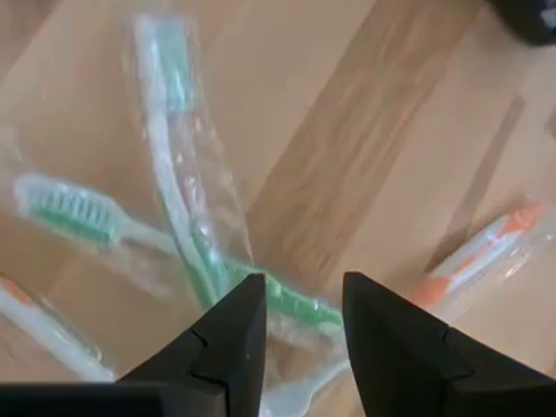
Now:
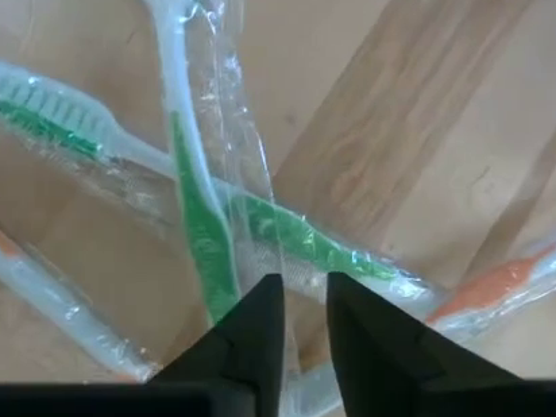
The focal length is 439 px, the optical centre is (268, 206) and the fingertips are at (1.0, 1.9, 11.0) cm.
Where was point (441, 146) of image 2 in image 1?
[373, 204]
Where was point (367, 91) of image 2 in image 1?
[307, 161]
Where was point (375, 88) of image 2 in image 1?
[314, 159]
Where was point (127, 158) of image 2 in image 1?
[132, 239]
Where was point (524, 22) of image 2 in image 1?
[430, 103]
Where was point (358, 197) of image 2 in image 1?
[305, 249]
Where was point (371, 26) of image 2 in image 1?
[306, 113]
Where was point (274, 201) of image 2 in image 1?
[246, 262]
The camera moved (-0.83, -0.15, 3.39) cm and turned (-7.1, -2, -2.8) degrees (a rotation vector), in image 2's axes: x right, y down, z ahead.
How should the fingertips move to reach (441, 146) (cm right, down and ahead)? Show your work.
In image 1: (373, 204)
Lens distortion: small
With the camera's turn undone = (373, 204) rotated by (7.1, 2, 2.8) degrees = (392, 155)
Parallax in x = 392 − 441 = -49 px
Pixels from centre = 392 − 268 = 124 px
Depth = (focal length × move right − pixels from centre × move ahead) / parallax = (439 × (-0.83) − 124 × 3.39) / (-49) = (-364.37 − 420.36) / (-49) = -784.73 / (-49) = 16.0 cm
Right of the camera = (x − centre x) × depth / focal length = (441 − 268) × 16.0 / 439 = 6.3 cm
Down from the camera = (y − centre y) × depth / focal length = (146 − 206) × 16.0 / 439 = -2.2 cm
From the fingertips = (right, down, depth) − fingertips = (6.3, -2.2, 16.0) − (1.0, 1.9, 11.0) = (5.3, -4.1, 5.0) cm
If I closed now, would that point be between the fingertips? no
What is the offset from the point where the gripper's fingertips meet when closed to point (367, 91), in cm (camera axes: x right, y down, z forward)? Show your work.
In image 1: (307, 161)
Lens distortion: small
With the camera's turn undone = (307, 161) rotated by (7.1, 2, 2.8) degrees = (327, 107)
Parallax in x = 327 − 367 = -40 px
Pixels from centre = 327 − 268 = 59 px
Depth = (focal length × move right − pixels from centre × move ahead) / parallax = (439 × (-0.83) − 59 × 3.39) / (-40) = (-364.37 − 200.01) / (-40) = -564.38 / (-40) = 14.1 cm
Right of the camera = (x − centre x) × depth / focal length = (367 − 268) × 14.1 / 439 = 3.2 cm
Down from the camera = (y − centre y) × depth / focal length = (91 − 206) × 14.1 / 439 = -3.7 cm
From the fingertips = (right, down, depth) − fingertips = (3.2, -3.7, 14.1) − (1.0, 1.9, 11.0) = (2.2, -5.6, 3.1) cm
If I closed now, would that point be between the fingertips? no
